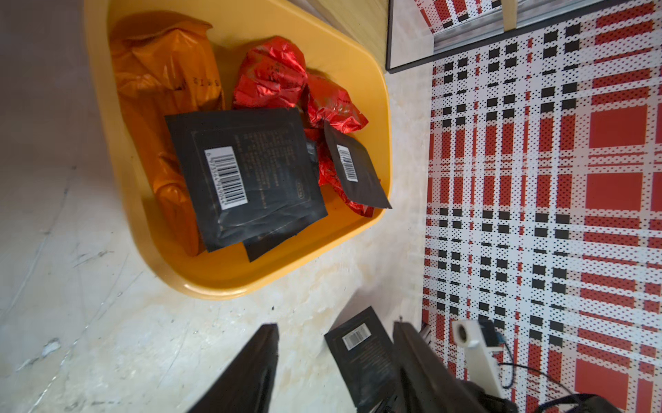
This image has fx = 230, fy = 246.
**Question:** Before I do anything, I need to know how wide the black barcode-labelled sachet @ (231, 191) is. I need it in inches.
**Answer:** 0.6

